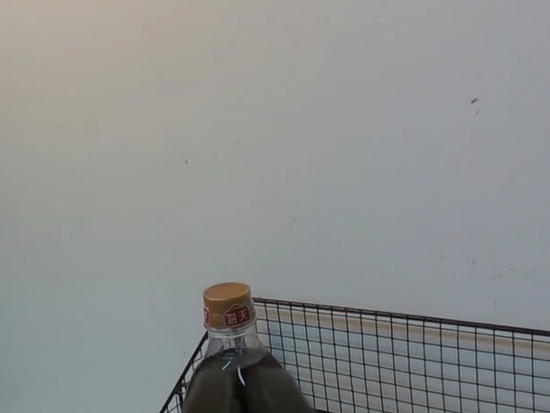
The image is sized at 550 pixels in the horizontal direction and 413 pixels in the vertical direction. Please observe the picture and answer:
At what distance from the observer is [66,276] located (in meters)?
0.86

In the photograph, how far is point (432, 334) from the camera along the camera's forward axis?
25.45 inches

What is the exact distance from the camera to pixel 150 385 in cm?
83.8

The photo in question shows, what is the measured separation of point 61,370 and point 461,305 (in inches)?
19.18

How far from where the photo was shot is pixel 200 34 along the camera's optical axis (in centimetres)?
68.2

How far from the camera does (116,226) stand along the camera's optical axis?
2.617 feet

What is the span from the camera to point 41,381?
0.94 m

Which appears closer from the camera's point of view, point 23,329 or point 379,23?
point 379,23

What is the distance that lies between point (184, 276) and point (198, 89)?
182mm

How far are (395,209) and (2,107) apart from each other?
1.444ft

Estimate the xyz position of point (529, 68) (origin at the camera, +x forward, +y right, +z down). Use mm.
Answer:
(553, 166, -90)

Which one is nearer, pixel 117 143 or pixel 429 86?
pixel 429 86

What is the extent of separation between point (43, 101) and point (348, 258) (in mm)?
350

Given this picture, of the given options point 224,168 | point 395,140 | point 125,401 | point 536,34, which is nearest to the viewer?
point 536,34

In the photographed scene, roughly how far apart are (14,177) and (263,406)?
809 mm

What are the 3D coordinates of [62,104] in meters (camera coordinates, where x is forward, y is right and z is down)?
(0.789, -0.207, -0.100)

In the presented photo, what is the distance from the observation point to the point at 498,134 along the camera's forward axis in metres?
0.57

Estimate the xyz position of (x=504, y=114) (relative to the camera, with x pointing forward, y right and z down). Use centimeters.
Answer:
(56.9, 15.4, -6.2)

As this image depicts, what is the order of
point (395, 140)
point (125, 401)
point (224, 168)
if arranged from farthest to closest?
point (125, 401) > point (224, 168) > point (395, 140)

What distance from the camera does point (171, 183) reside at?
745mm

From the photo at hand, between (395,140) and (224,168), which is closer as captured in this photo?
(395,140)

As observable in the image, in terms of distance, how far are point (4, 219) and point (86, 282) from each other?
0.425 feet

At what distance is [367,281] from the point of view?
66.5 centimetres
